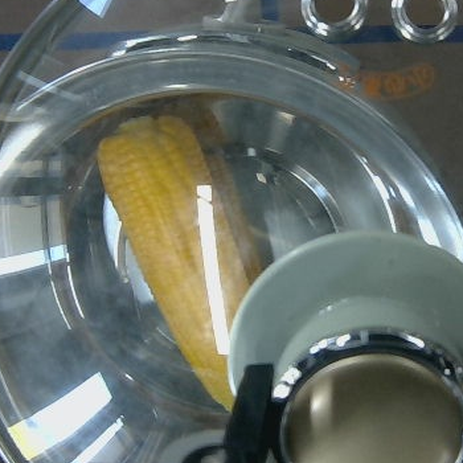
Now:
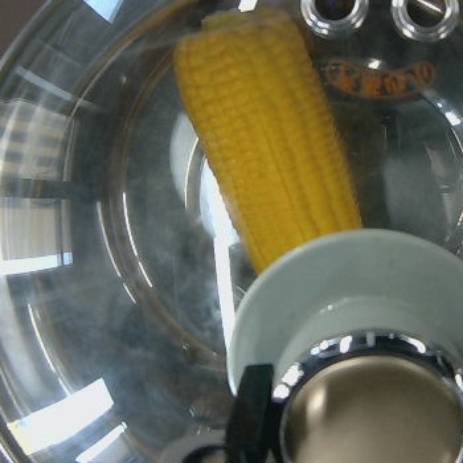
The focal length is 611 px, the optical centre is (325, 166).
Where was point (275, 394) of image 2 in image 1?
moved
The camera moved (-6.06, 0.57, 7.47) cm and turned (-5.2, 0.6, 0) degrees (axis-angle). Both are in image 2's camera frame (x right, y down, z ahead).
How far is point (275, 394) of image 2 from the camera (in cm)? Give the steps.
In image 1: it moved, so can't triangulate
Depth by eye ≈ 13.4 cm
